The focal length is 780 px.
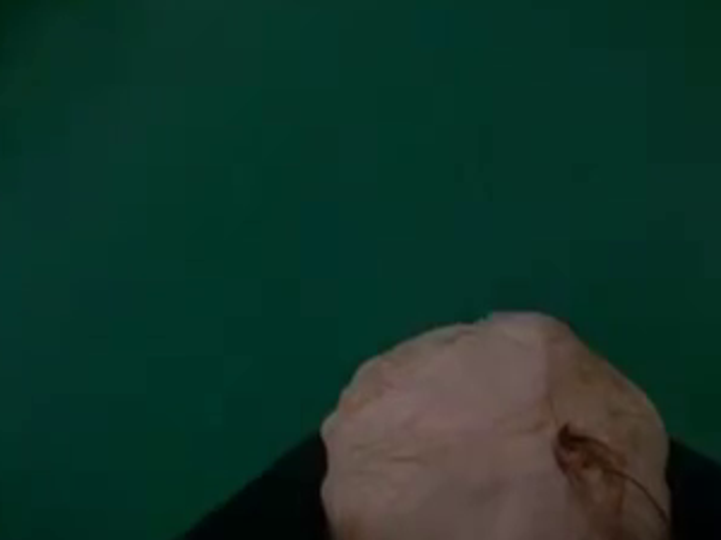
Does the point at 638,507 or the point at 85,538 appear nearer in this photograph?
the point at 638,507

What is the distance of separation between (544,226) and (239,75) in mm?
106

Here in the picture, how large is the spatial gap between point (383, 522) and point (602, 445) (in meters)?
0.024

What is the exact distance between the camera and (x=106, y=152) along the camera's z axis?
262mm

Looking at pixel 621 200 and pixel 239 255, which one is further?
pixel 239 255

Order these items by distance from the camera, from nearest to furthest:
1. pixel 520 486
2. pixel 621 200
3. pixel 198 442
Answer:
pixel 520 486 → pixel 621 200 → pixel 198 442

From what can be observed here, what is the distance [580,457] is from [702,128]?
0.532 ft

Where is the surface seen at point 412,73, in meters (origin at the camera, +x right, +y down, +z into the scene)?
(0.016, -0.058, 0.235)

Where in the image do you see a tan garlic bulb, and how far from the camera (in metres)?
[493,505], 0.075 metres

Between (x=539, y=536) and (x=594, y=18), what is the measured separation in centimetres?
18.4

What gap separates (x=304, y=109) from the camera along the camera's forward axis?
244mm

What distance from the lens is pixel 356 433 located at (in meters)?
0.087

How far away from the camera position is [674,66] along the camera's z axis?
8.45 inches

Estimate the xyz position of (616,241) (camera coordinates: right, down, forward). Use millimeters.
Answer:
(72, -8, 215)

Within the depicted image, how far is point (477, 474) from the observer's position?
0.077 meters

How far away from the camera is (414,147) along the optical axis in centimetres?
23.3

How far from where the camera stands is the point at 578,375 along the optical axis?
0.278ft

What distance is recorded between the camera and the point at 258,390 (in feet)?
0.791
